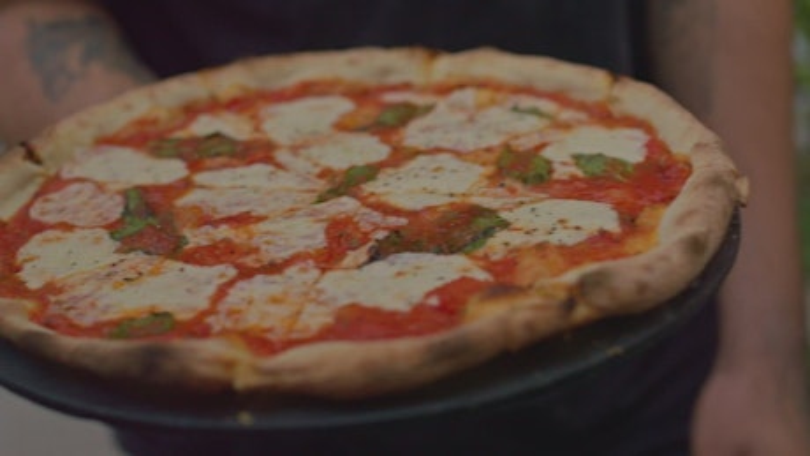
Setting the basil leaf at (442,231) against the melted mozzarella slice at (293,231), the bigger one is the melted mozzarella slice.
